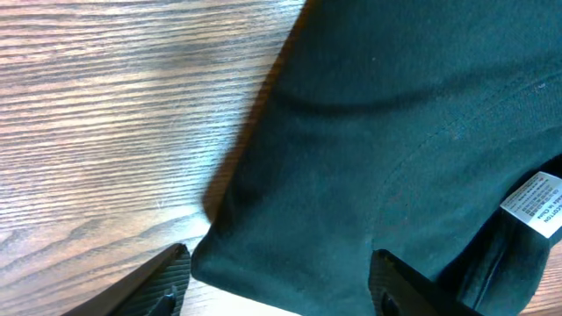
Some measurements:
Q: i need the depth for the surface at (445, 171)
(Unit: cm)
A: 17.2 cm
Q: i need the depth for the surface at (320, 211)
(Unit: cm)
A: 16.9 cm
Q: i need the depth for the surface at (365, 69)
(Unit: cm)
A: 14.0 cm
